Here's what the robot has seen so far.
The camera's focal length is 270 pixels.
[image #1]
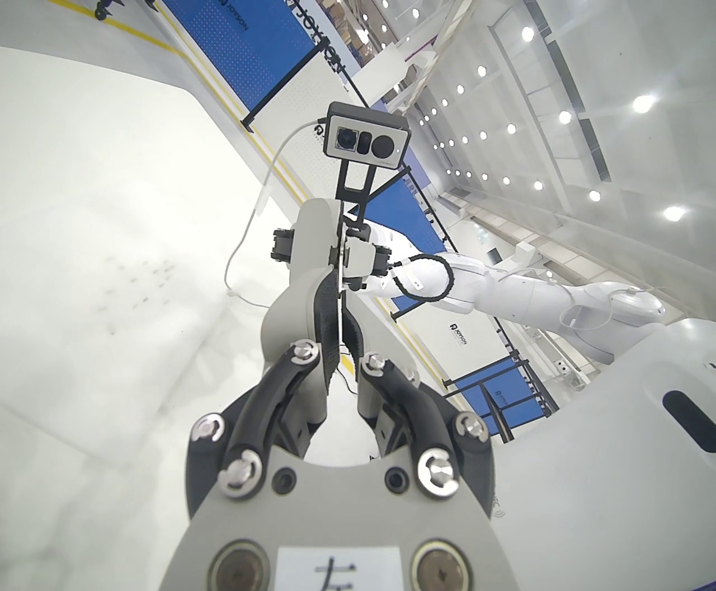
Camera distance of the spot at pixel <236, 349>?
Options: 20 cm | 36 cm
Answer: 36 cm
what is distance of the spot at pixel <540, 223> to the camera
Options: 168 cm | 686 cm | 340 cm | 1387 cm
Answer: 686 cm
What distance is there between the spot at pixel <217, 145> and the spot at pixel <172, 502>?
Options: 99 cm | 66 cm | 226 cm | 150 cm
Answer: 66 cm
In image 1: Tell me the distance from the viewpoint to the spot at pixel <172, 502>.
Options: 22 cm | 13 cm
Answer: 22 cm
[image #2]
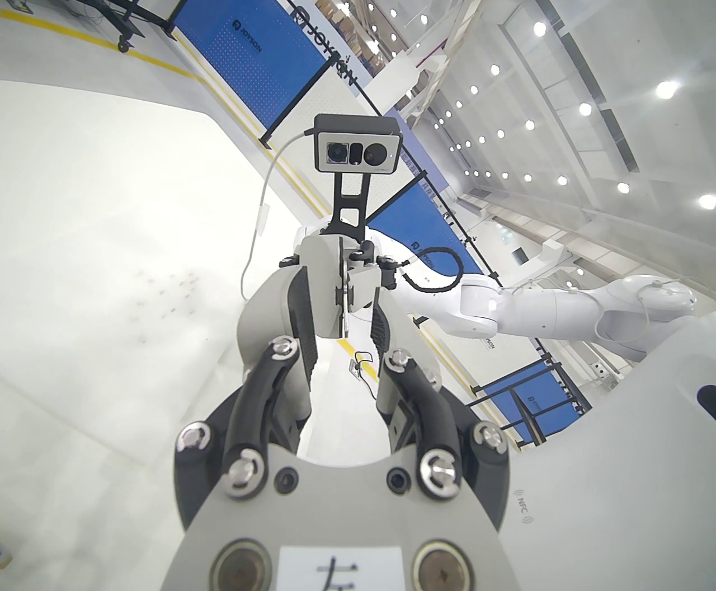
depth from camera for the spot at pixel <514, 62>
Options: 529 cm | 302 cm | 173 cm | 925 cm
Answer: 529 cm
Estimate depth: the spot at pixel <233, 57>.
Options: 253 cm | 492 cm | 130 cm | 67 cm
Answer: 253 cm
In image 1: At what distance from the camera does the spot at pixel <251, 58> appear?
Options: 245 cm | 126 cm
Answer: 245 cm
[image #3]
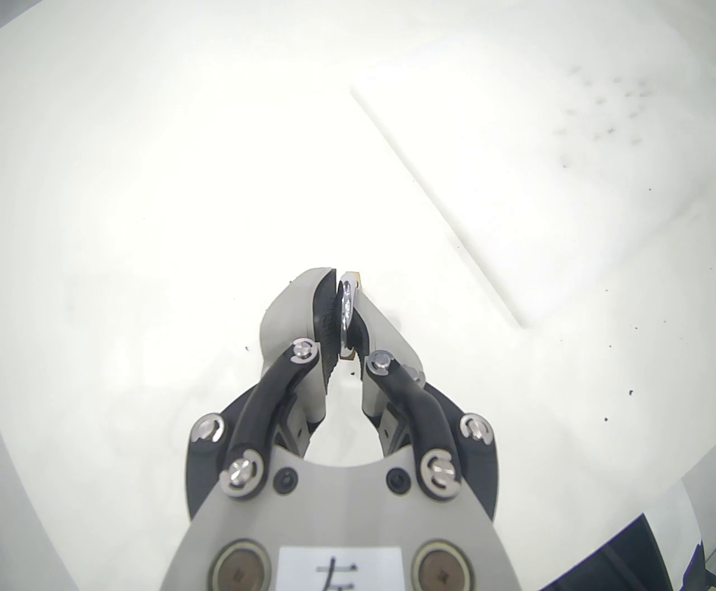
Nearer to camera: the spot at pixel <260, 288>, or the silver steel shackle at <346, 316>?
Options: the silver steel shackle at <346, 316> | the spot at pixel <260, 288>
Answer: the silver steel shackle at <346, 316>
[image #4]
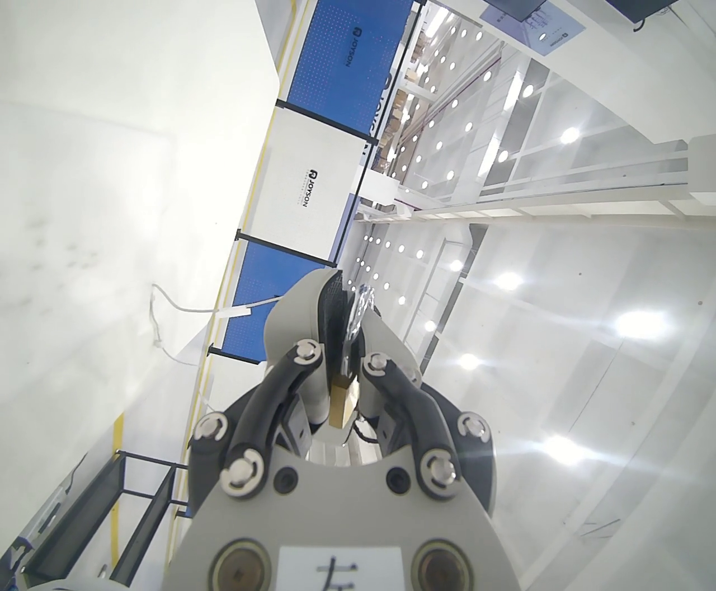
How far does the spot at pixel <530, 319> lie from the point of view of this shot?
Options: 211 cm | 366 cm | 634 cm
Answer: 634 cm
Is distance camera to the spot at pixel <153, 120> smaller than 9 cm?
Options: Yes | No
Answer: No
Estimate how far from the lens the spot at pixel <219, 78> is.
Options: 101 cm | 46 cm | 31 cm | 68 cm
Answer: 31 cm
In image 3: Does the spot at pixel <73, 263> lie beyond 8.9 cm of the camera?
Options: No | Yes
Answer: Yes
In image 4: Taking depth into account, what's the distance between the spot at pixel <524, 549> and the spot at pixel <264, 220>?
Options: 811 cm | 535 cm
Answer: 811 cm
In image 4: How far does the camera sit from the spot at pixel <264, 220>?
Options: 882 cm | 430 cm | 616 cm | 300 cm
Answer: 300 cm
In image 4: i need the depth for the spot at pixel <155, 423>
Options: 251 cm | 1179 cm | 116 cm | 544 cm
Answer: 251 cm
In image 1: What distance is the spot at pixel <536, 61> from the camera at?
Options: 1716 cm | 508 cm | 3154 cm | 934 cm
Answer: 508 cm
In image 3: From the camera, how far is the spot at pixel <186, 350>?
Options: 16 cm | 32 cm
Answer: 16 cm
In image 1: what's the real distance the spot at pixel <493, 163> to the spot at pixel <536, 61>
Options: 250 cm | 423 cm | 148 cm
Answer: 250 cm
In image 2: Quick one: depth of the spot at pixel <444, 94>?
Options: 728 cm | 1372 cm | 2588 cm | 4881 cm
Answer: 728 cm
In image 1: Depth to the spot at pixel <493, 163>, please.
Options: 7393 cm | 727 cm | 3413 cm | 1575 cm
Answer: 727 cm
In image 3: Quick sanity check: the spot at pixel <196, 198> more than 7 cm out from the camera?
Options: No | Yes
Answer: Yes
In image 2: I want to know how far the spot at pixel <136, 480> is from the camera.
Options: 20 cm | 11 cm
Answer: 20 cm
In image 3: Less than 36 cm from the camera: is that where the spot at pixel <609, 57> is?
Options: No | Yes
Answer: Yes
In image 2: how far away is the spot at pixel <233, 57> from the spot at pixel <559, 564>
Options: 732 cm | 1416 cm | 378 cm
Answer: 378 cm
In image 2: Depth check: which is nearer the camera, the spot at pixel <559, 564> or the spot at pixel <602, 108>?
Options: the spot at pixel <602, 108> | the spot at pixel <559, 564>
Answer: the spot at pixel <559, 564>
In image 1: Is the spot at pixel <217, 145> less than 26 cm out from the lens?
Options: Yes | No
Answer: No
